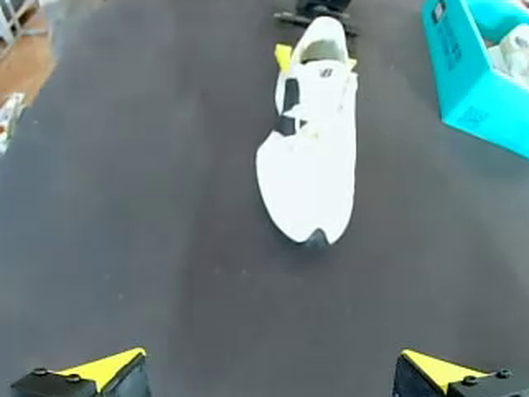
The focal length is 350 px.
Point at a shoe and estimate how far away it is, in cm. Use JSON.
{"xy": [307, 158], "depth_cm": 35.2}
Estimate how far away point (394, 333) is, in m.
0.374
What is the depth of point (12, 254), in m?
0.339
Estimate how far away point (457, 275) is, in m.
0.411
